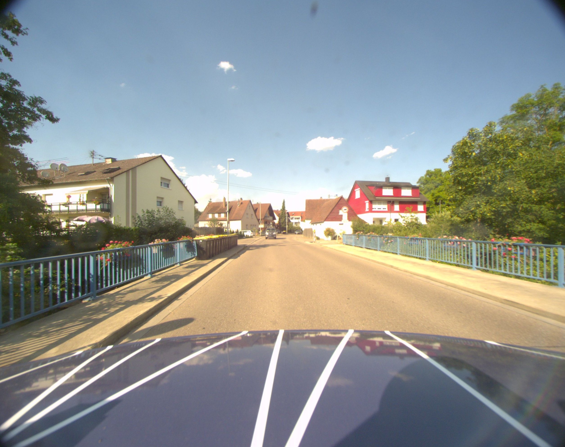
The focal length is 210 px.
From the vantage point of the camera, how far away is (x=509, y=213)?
10462 millimetres

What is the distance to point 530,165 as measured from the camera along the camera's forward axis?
12.5 meters

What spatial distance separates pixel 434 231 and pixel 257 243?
17940 millimetres

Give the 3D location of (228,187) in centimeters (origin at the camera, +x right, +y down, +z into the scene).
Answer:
(-502, -332, 1934)

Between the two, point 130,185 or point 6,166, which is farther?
point 130,185

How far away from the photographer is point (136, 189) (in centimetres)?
2327

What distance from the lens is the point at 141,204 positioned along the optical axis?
23730 millimetres

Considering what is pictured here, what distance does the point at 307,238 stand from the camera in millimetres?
36511

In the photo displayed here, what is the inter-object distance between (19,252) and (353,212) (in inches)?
1349

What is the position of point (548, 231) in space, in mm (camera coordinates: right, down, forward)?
(16929, 542, 13035)

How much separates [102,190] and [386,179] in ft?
140

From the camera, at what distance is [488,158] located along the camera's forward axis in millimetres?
11928

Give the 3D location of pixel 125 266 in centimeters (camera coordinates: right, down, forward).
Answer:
(-405, 112, 529)

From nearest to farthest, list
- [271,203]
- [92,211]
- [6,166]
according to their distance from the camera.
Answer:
1. [6,166]
2. [92,211]
3. [271,203]

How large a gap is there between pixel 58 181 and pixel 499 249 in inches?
1428

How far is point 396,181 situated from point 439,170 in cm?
1949

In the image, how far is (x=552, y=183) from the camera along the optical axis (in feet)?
42.6

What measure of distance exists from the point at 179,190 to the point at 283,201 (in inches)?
2041

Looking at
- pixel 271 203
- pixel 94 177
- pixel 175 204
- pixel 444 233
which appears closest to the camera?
pixel 444 233

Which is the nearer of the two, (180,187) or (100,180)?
(100,180)

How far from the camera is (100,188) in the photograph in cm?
2050

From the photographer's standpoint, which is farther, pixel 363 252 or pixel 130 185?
pixel 130 185

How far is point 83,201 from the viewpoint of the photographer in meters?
21.9
